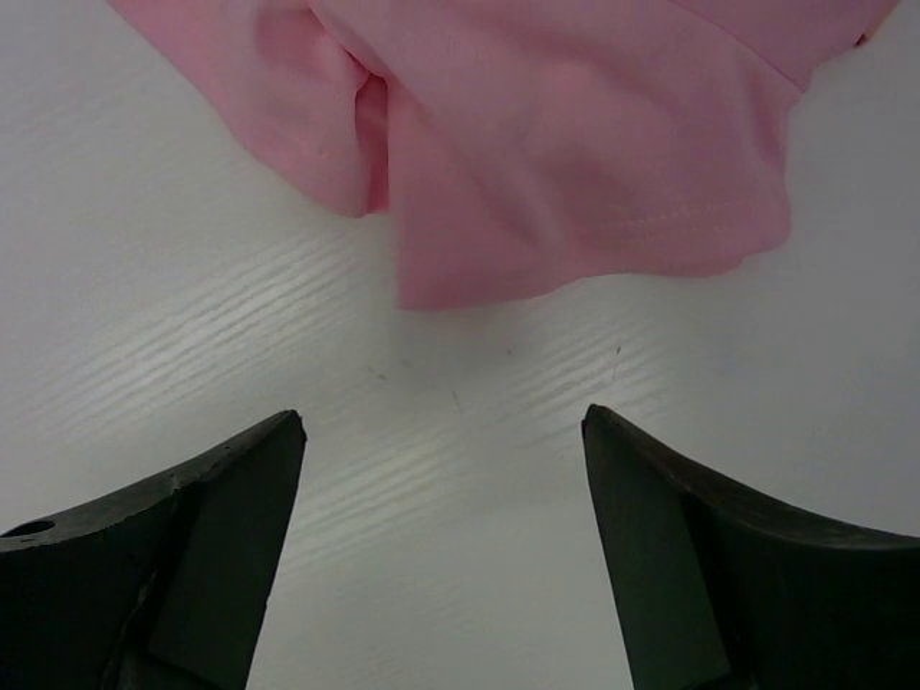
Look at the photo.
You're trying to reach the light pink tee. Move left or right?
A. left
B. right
B. right
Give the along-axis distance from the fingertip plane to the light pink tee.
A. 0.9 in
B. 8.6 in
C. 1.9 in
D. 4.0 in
D. 4.0 in
